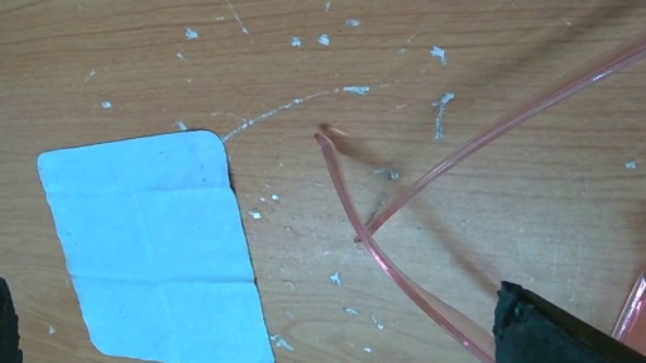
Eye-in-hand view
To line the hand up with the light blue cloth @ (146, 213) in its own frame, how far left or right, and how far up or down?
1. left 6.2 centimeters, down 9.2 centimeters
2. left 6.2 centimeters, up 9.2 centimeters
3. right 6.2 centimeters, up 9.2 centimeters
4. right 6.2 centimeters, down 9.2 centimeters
1
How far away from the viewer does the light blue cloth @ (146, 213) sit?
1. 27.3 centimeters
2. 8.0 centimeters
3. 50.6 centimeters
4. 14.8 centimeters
1
